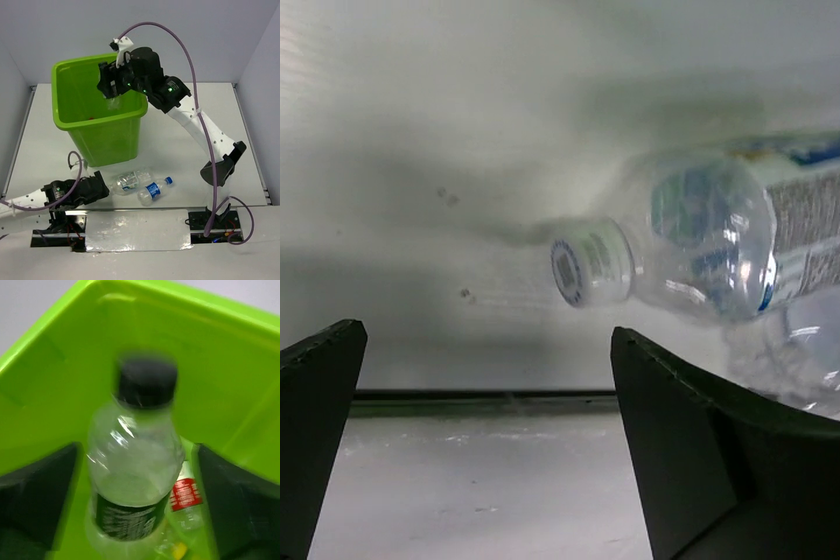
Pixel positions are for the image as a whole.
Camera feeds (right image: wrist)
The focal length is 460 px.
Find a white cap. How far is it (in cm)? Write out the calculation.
Location: (590, 264)
Edge pixels: (586, 222), (598, 305)
Apparent span = sqrt((598 - 586)^2 + (305 - 222)^2) = 84 px
True span: about 2.9 cm
Distance from the camera = focal length * true span / apparent span = 460 * 2.9 / 84 = 15.9 cm
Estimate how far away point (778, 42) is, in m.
0.20
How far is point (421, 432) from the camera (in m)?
0.20
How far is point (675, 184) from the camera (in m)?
0.18
